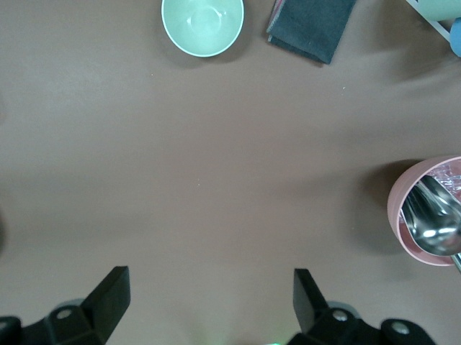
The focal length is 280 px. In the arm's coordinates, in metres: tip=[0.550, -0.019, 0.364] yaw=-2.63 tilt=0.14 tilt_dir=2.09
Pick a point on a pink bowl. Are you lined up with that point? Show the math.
Pink bowl: pixel (428, 167)
Spot straight below the gripper: (224, 157)
Gap right in the picture ≈ 0.332 m
Gap up in the picture ≈ -0.005 m
Picture right, in the arm's axes = (cos(yaw), sin(yaw)) = (cos(-2.63), sin(-2.63)) = (-0.872, -0.490)
Picture up, in the arm's axes = (-sin(yaw), cos(yaw)) = (0.490, -0.872)
Move = gap right × picture right + gap up × picture up = 0.332 × (-0.872, -0.490) + (-0.005) × (0.490, -0.872) = (-0.292, -0.158) m
Target = tip + move = (0.550, -0.019) + (-0.292, -0.158) = (0.258, -0.177) m
Length of the move = √((-0.292)² + (-0.158)²) = 0.332 m
Lined up (within 0.02 m)? 0.332 ≥ 0.02, so no
